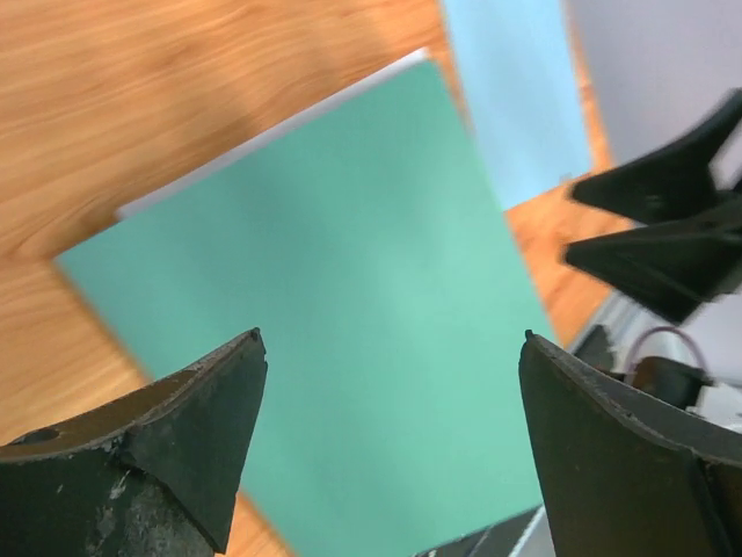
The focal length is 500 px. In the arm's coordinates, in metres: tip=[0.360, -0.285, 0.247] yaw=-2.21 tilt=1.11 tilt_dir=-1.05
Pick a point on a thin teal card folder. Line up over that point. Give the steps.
Thin teal card folder: pixel (337, 244)
Spot straight below the gripper: (191, 328)
Error right in the picture ≈ 0.057 m
Error up in the picture ≈ 0.047 m
Picture right, in the arm's axes = (cos(yaw), sin(yaw)) = (cos(-2.21), sin(-2.21)) = (-0.597, -0.803)
Picture up, in the arm's axes = (-sin(yaw), cos(yaw)) = (0.803, -0.597)
Move = error right × picture right + error up × picture up = 0.057 × (-0.597, -0.803) + 0.047 × (0.803, -0.597) = (0.004, -0.074) m
New position = tip + move = (0.360, -0.285) + (0.004, -0.074) = (0.364, -0.359) m
Distance to move = √(0.004² + (-0.074)²) = 0.074 m
Lined up before the move (within 0.02 m)? 0.074 ≥ 0.02, so no
